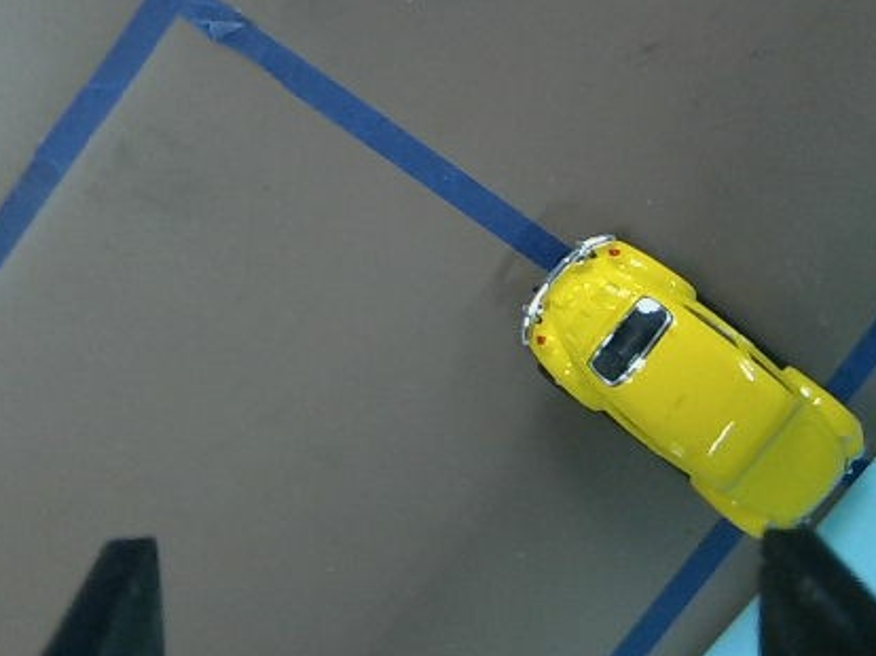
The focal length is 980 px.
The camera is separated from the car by 24.4 centimeters.
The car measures 3.8 centimeters across.
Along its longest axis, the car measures 9.1 centimeters.
